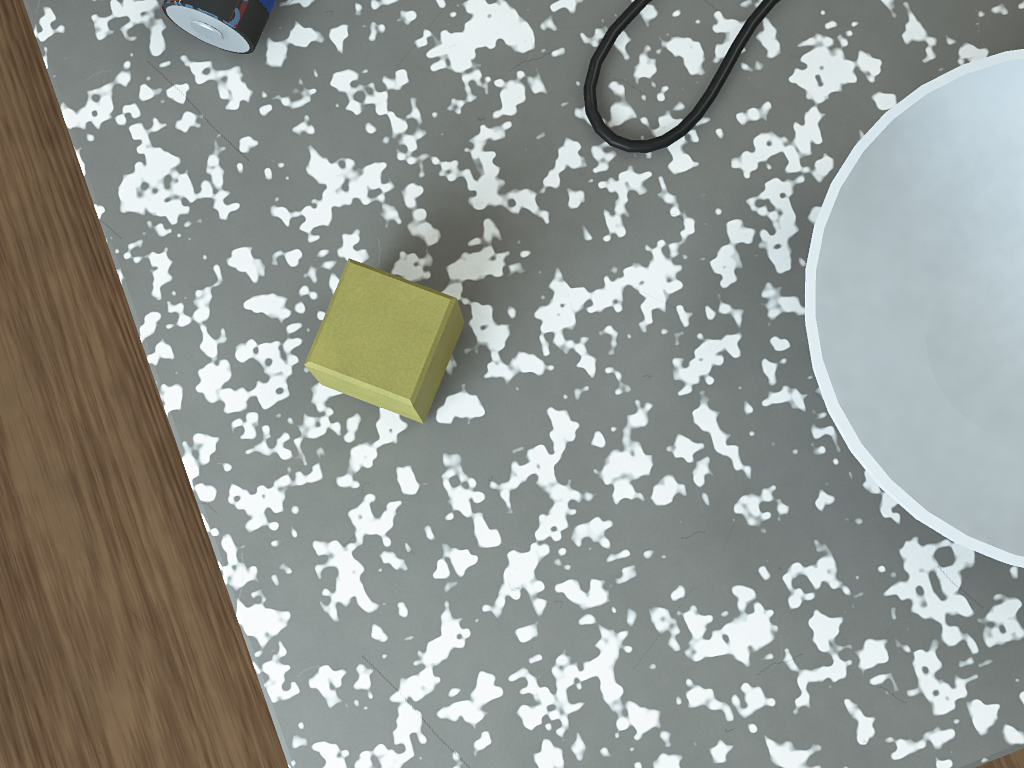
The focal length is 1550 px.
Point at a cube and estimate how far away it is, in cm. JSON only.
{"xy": [385, 340], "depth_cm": 47.5}
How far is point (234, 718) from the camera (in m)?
1.336
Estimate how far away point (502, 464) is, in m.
0.503
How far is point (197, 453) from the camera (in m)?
0.508
